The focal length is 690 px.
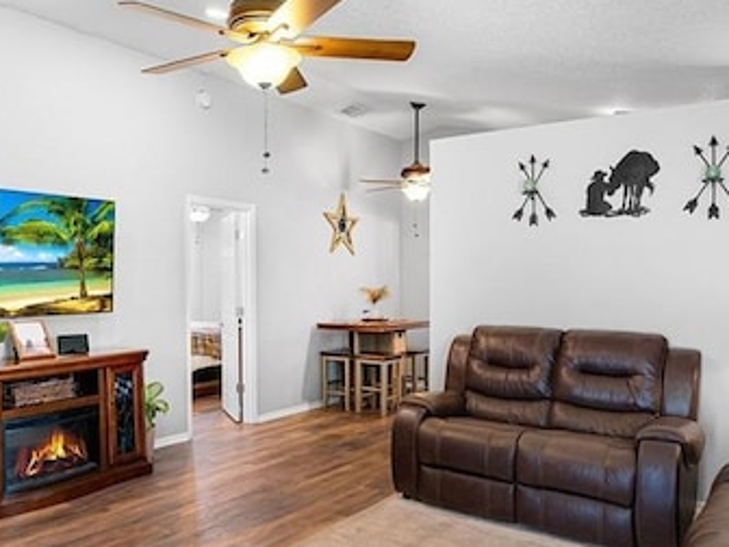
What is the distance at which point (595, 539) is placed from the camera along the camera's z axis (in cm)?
375

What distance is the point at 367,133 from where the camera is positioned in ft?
27.3

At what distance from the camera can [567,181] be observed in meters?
4.99

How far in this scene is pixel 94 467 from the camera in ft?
14.8

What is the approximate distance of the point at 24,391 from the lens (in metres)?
4.10

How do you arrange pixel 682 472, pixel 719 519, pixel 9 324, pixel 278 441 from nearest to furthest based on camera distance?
1. pixel 719 519
2. pixel 682 472
3. pixel 9 324
4. pixel 278 441

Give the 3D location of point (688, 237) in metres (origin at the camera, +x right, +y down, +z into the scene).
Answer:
(2.03, -0.23, 4.57)

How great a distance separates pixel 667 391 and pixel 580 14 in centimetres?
236

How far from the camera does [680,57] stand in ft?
17.5

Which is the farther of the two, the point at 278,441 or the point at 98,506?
the point at 278,441

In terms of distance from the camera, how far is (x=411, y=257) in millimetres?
9008

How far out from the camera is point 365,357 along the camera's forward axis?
7377 millimetres

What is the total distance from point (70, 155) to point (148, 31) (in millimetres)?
1071

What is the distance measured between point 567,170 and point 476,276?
39.6 inches

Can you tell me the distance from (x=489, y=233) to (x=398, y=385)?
9.01 feet

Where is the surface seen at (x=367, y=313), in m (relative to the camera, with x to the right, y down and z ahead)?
(0.01, 0.48, 8.30)

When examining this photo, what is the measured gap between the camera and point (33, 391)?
4157 millimetres

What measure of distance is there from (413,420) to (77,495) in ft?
7.24

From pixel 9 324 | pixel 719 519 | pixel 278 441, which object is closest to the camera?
pixel 719 519

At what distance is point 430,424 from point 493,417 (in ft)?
1.51

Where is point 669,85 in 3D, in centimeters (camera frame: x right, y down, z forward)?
(257, -160, 614)

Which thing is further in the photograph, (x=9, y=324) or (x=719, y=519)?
(x=9, y=324)

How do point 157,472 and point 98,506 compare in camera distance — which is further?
point 157,472
